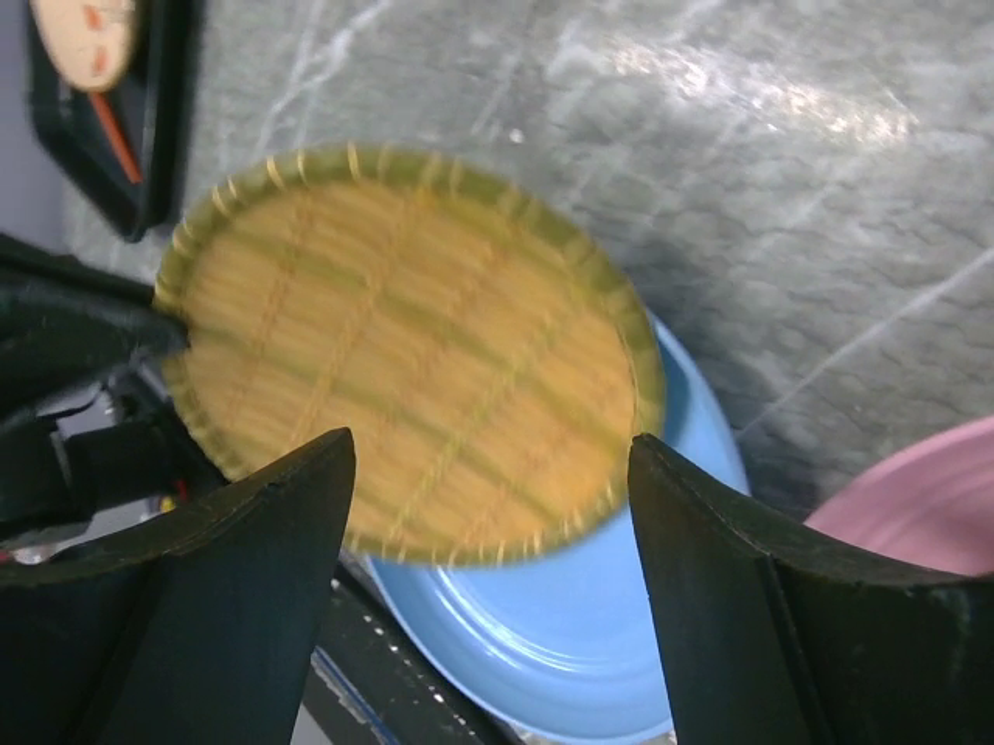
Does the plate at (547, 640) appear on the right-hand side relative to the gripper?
yes

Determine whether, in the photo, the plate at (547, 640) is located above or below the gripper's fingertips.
The plate at (547, 640) appears below the gripper's fingertips in the photo.

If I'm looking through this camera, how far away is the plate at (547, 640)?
Estimated at 26.1 cm.

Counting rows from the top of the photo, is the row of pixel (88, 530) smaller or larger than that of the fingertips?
The row number is larger for pixel (88, 530).

